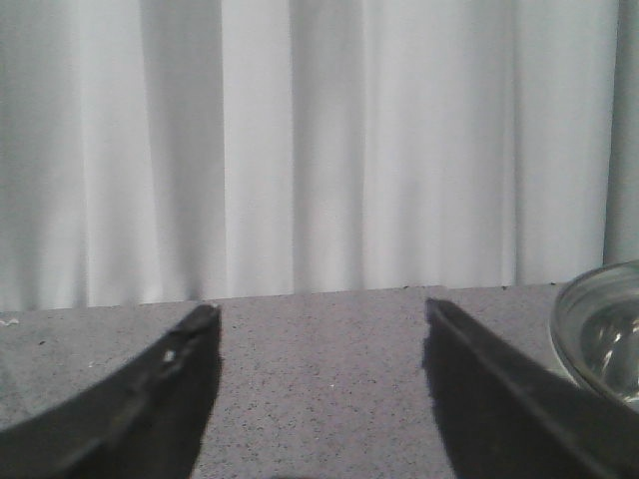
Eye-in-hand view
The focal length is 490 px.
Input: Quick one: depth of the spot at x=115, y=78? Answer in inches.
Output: The spot at x=115, y=78 sits about 23.2 inches away.
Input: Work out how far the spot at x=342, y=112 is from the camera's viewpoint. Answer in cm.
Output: Looks like 62.3 centimeters.
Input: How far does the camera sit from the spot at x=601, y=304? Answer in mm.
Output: Close to 334 millimeters.
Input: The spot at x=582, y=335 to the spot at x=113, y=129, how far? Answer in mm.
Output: Just about 544 millimeters.
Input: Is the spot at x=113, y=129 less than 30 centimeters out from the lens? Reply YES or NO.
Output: NO.
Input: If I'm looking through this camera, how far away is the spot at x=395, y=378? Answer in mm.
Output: Looks like 476 millimeters.
